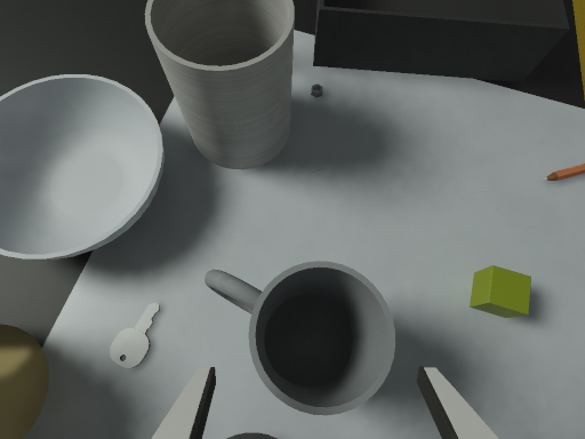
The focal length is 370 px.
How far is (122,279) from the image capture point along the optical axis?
26.0 cm

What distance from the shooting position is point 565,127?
313 mm

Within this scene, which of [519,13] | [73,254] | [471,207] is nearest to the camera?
[73,254]

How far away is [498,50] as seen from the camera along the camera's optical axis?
297 mm

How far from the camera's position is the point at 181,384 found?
0.781 ft

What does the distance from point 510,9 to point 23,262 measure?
0.468m

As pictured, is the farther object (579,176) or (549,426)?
(579,176)

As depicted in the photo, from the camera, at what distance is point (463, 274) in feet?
0.878

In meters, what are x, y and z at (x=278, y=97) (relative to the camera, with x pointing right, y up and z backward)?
(-0.009, 0.077, -0.232)

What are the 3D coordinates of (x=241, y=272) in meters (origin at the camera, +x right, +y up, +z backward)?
(-0.036, -0.038, -0.264)

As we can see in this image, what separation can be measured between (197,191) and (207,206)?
0.015 m

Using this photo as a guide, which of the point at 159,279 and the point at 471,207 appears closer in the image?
the point at 159,279

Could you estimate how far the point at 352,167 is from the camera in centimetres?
29.4

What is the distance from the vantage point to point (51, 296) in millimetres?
254

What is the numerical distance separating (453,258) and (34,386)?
28.8 cm

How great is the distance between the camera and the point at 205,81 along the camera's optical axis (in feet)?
0.646

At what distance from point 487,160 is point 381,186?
9.3 cm
